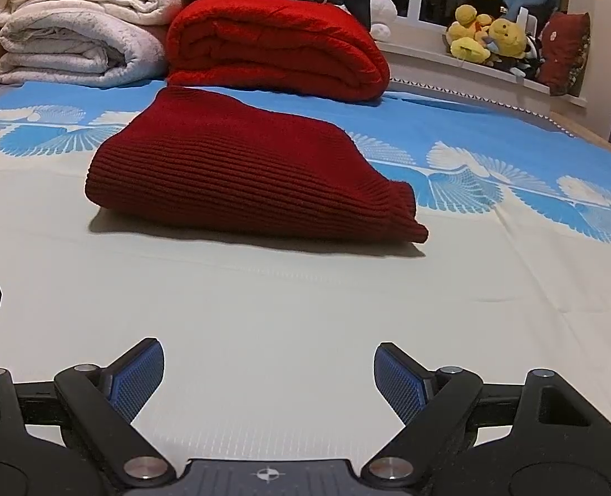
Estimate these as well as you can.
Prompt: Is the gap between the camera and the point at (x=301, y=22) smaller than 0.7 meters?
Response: No.

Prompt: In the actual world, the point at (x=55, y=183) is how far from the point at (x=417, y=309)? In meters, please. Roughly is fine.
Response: About 0.43 meters.

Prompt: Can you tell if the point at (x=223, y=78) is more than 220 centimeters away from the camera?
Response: No.

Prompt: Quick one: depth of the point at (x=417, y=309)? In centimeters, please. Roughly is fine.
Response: About 33 centimeters.

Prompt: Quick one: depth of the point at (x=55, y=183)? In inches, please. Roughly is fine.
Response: About 17 inches.

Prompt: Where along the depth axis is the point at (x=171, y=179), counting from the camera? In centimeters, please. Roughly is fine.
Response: About 36 centimeters.

